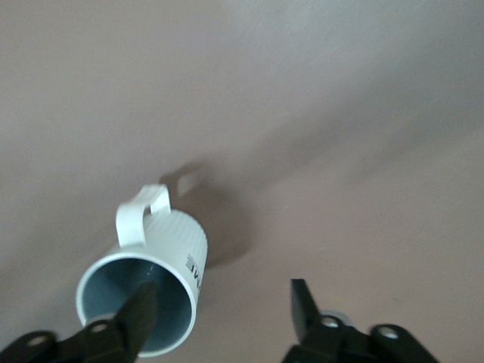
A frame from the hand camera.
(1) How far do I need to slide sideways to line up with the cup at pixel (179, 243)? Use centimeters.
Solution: left: 3.3 centimeters
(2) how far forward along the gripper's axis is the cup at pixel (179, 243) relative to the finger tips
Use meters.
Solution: approx. 0.041 meters
